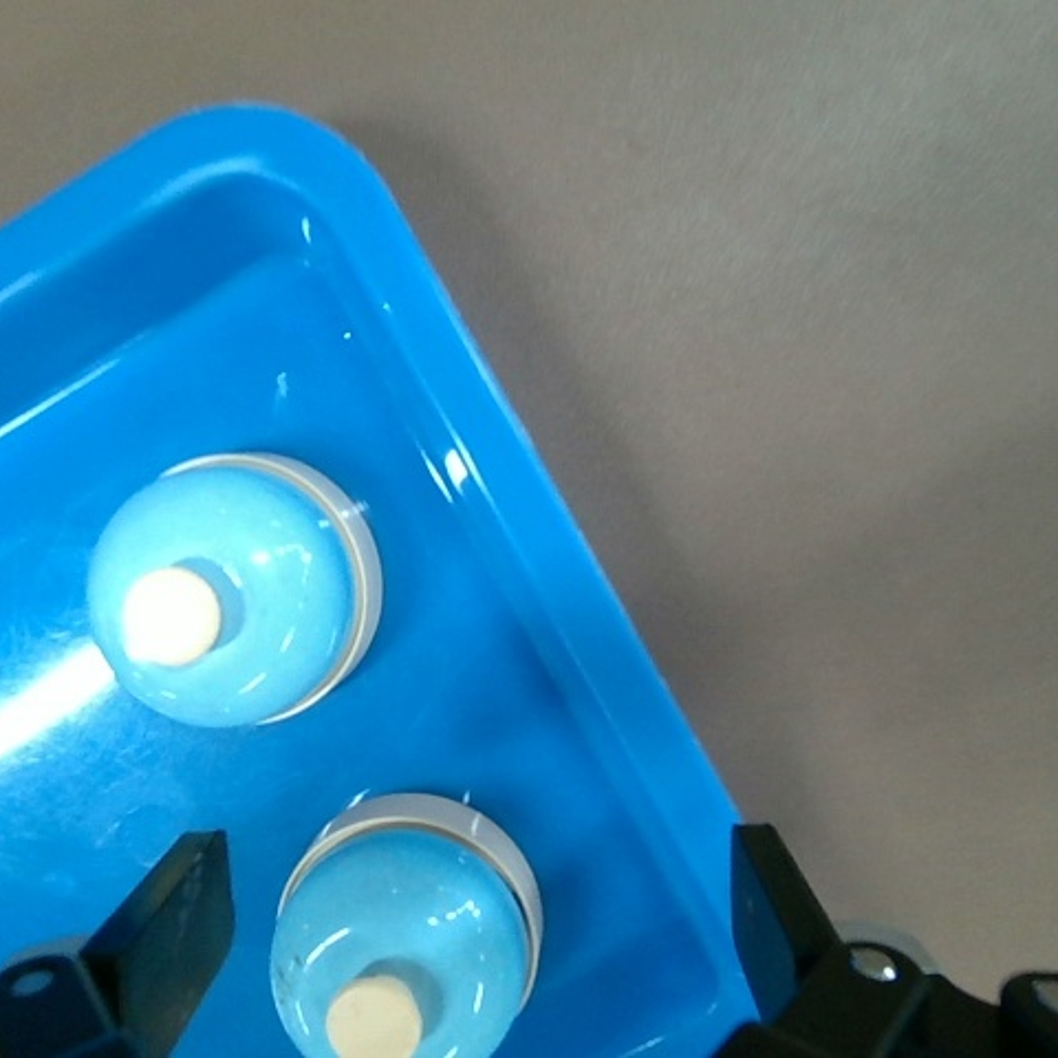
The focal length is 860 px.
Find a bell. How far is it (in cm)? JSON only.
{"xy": [404, 926], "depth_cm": 18.0}
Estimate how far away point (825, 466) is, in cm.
20.0
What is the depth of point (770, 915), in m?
0.123
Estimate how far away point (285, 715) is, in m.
0.196
